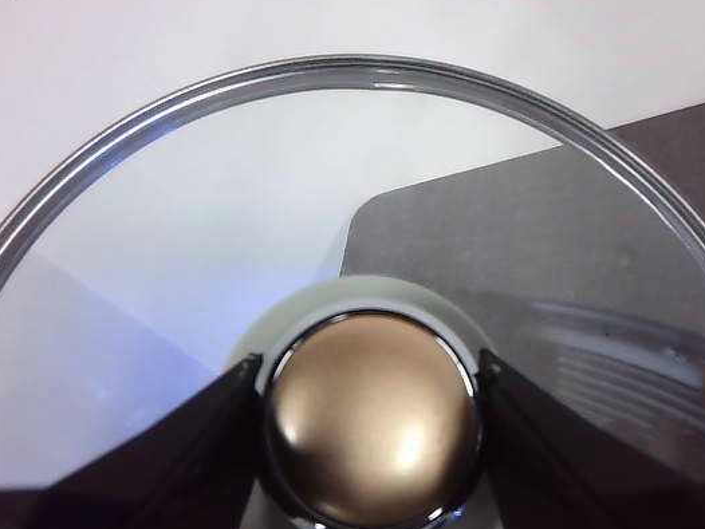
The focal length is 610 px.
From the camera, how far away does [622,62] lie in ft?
2.161

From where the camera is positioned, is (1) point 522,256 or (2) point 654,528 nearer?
(2) point 654,528

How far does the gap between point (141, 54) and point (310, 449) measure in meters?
0.768

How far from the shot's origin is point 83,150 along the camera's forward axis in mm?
171

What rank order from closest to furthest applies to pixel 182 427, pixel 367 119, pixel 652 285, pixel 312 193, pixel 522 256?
1. pixel 182 427
2. pixel 652 285
3. pixel 522 256
4. pixel 367 119
5. pixel 312 193

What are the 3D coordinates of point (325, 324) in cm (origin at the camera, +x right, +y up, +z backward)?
(-0.5, -1.1, -11.5)

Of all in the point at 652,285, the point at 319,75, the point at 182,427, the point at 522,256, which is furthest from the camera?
the point at 522,256

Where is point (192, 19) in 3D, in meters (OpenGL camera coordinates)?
(-0.195, 0.300, -0.743)

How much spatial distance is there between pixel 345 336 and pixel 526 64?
25.69 inches

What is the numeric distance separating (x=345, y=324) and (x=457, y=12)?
64.2cm

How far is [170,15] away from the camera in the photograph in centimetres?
74.5

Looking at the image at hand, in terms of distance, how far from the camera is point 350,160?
2.640ft

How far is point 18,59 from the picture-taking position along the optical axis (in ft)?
2.593

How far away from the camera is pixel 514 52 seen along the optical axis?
67.9 cm

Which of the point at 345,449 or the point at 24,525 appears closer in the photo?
the point at 24,525

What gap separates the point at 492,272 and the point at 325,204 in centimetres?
28.6

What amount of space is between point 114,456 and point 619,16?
680 millimetres

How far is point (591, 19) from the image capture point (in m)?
0.631

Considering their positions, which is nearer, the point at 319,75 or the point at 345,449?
the point at 345,449

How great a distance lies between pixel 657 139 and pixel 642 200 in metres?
0.609

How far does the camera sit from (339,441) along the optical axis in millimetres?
107

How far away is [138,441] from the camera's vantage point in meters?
0.093

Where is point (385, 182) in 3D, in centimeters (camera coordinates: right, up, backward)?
(4.4, 11.0, -81.1)
